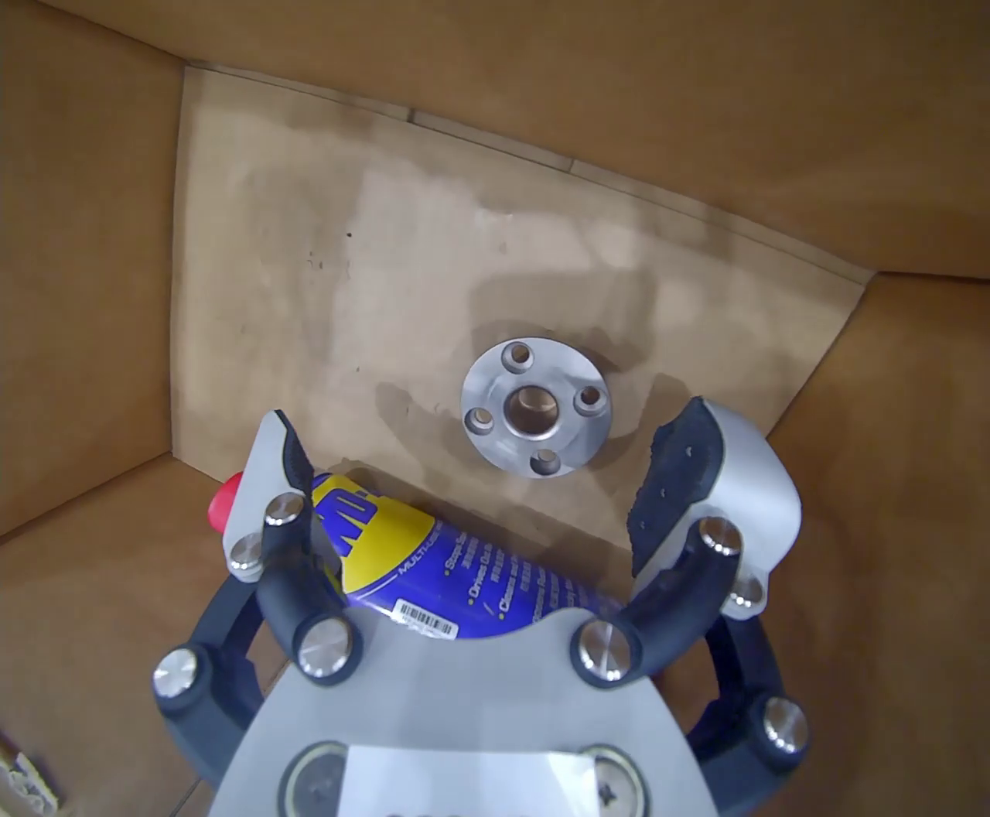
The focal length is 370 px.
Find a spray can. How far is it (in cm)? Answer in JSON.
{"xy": [464, 565], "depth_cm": 15.1}
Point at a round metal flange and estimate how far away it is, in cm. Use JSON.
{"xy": [536, 408], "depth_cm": 14.0}
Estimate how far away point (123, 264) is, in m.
0.163
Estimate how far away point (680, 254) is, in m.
0.129
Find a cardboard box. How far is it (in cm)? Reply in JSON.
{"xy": [93, 232], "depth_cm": 14.6}
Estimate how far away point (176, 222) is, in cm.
17.5
